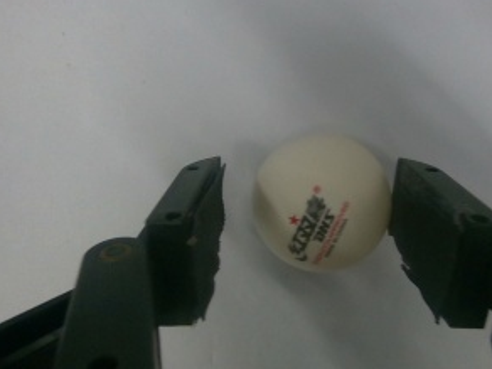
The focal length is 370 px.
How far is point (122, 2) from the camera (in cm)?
12.6
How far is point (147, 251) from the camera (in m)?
0.07
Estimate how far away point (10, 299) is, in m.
0.13
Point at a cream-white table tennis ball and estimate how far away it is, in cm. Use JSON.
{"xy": [322, 191], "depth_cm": 8.7}
